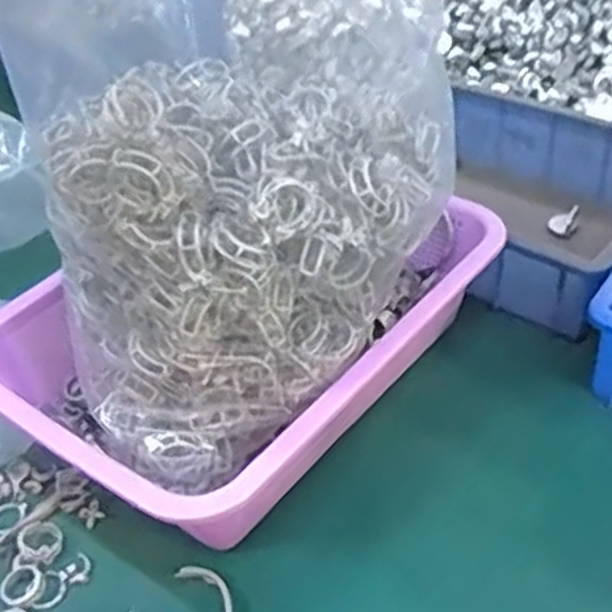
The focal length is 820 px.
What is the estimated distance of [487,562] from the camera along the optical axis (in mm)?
434

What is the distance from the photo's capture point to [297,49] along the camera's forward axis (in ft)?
2.865

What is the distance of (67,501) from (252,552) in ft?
0.387

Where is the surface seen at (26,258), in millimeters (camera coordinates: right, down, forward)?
(-233, -40, 694)

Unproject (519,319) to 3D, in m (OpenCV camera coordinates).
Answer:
(0.148, 0.010, 0.569)

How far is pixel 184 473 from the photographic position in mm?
431

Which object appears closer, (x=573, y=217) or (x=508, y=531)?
(x=508, y=531)

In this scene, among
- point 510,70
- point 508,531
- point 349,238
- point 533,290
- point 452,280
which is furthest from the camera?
point 510,70

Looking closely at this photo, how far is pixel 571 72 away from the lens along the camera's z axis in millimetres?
763

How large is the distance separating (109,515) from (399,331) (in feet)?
0.657

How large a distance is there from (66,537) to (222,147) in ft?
0.797

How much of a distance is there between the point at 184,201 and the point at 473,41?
533 millimetres

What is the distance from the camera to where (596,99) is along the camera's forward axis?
74.7 centimetres

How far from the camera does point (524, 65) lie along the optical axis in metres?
0.780

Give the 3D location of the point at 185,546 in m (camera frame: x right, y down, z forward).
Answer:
(-0.067, 0.135, 0.454)

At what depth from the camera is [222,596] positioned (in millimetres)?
423

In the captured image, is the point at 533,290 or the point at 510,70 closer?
the point at 533,290

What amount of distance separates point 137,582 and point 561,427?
0.854 feet

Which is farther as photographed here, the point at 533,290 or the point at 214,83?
the point at 533,290

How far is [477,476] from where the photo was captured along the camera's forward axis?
469mm

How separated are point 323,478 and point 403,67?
1.615 feet

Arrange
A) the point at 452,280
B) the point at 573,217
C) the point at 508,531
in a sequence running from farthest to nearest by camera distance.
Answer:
the point at 573,217 → the point at 452,280 → the point at 508,531

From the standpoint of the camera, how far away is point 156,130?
35.2cm
